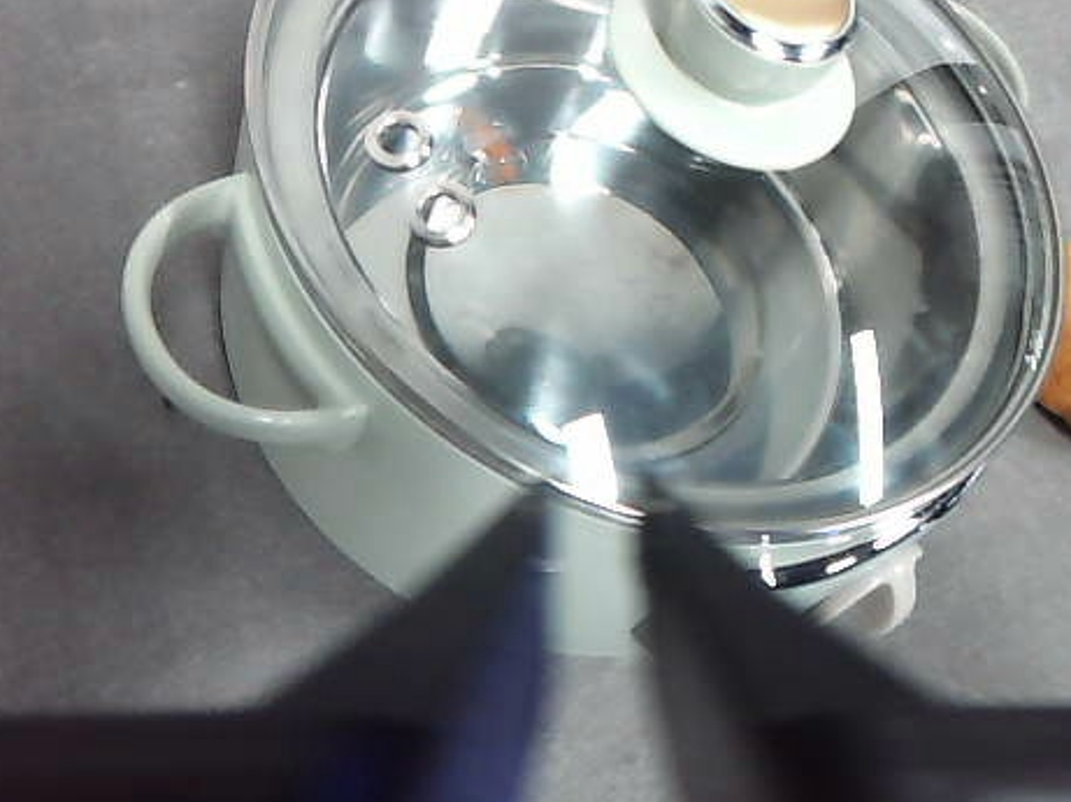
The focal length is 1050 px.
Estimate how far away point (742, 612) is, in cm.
9.3
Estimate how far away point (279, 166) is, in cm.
25.8
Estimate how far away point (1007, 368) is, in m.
0.302
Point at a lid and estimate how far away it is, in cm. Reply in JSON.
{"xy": [756, 314], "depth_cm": 40.8}
